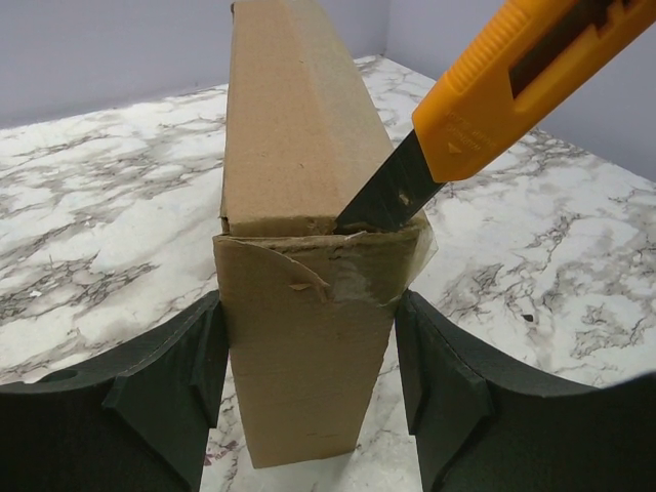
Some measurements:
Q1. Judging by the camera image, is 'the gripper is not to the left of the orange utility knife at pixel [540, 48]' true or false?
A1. False.

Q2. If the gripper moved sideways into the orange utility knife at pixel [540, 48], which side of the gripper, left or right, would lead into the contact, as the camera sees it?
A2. Right.

